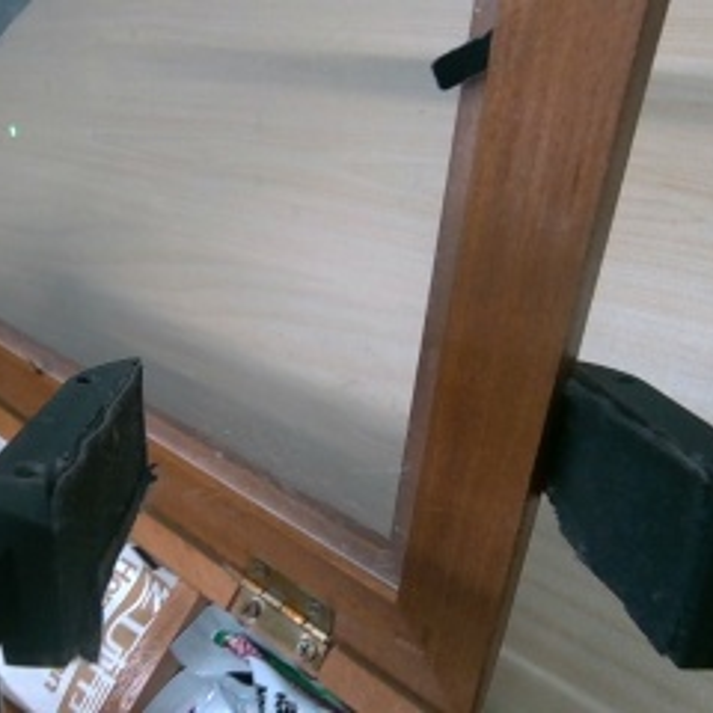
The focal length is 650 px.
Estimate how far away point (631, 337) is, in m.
0.189
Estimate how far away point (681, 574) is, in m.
0.069
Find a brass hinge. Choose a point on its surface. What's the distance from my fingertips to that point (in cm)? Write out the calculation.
Where the fingertips would meet: at (338, 393), depth ≈ 11.2 cm
Brass hinge: at (286, 616), depth ≈ 13.8 cm
Ahead = object depth − fingertip depth = 13.8 − 11.2 = 2.6 cm
Right of the fingertips ≈ -0.9 cm
Down from the fingertips ≈ 4.9 cm
Total distance = √(ahead² + right² + down²) = √(2.6² + (-0.9)² + 4.9²) = 5.6 cm
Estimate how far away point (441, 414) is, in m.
0.093
